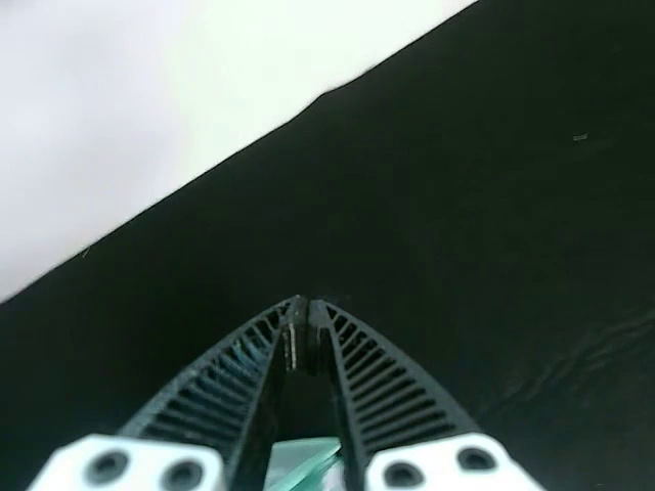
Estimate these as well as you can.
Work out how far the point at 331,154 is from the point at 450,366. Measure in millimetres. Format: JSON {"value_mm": 202}
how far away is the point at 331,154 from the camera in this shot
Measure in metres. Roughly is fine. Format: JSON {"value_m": 0.41}
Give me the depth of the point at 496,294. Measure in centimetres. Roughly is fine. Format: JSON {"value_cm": 33}
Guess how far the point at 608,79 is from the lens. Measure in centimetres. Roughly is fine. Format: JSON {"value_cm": 34}
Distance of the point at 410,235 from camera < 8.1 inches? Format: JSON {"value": false}
